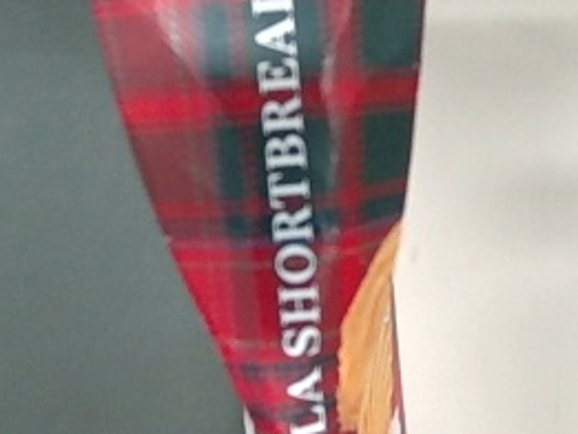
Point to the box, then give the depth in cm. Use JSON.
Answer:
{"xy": [266, 71], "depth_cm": 10.1}

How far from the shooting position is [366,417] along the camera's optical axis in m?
0.125

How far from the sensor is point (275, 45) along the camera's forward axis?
101 millimetres

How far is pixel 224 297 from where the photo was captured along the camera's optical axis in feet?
0.354

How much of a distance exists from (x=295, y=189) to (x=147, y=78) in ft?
0.071

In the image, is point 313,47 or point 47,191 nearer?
point 313,47

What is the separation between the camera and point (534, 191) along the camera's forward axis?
0.366m

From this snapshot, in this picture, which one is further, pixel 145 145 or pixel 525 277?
pixel 525 277

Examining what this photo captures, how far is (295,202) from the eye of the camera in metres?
0.104

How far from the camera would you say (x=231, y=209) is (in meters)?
0.105

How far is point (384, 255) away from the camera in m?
0.110

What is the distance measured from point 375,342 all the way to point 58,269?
276 millimetres

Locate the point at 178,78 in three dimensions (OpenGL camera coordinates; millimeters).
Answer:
(-13, 16, -103)

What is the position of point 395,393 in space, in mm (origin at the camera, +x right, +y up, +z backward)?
(47, -77, -373)

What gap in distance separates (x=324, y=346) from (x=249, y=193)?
0.071 feet

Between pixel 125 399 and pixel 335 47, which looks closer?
pixel 335 47

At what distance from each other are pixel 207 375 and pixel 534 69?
194mm

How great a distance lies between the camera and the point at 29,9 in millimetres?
356
